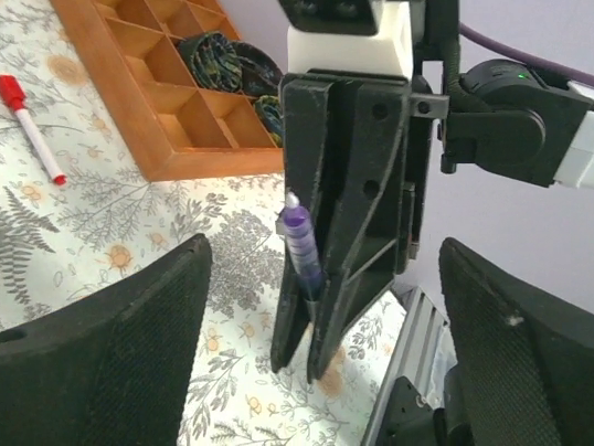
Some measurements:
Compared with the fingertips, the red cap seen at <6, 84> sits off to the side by 268 mm to the left.
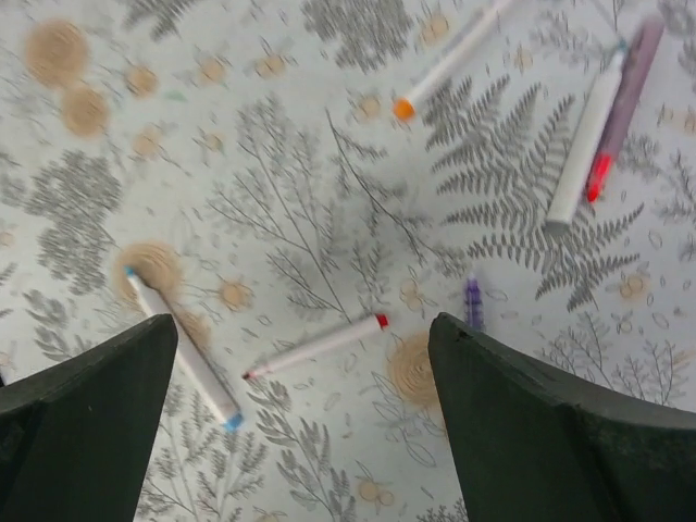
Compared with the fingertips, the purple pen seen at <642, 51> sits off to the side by 184 mm to the right.
